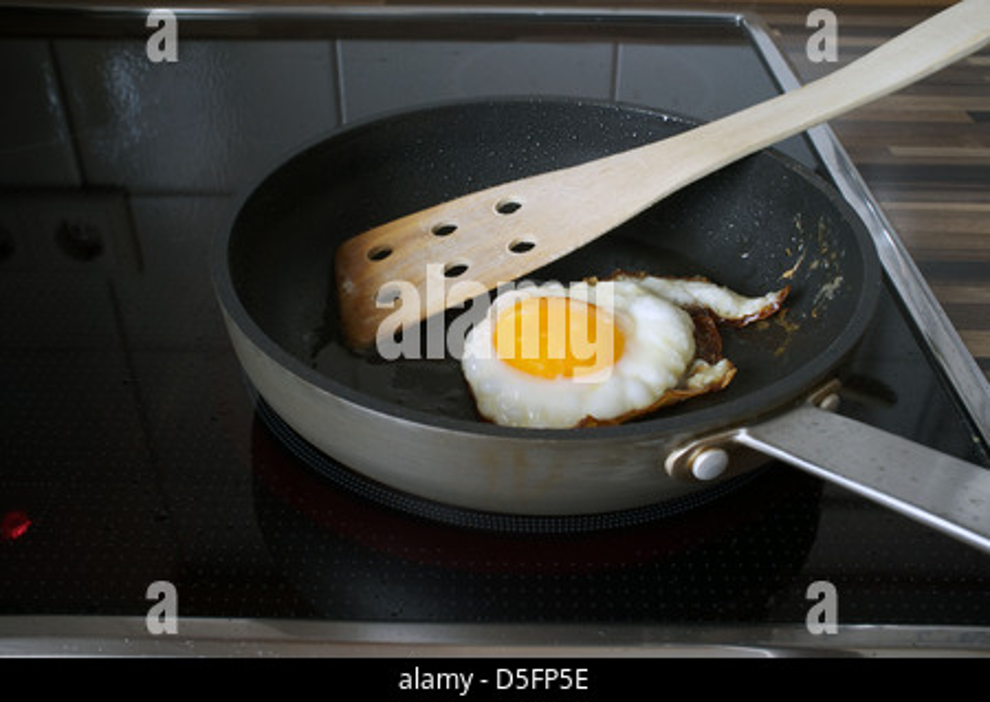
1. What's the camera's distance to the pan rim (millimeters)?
458
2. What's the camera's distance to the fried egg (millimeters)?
555
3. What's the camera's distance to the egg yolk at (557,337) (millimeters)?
558
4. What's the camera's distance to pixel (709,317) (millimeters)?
592
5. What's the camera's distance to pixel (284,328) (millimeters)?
588
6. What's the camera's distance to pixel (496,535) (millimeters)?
510
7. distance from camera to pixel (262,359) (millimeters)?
484
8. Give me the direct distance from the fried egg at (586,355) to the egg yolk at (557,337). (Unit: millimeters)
13
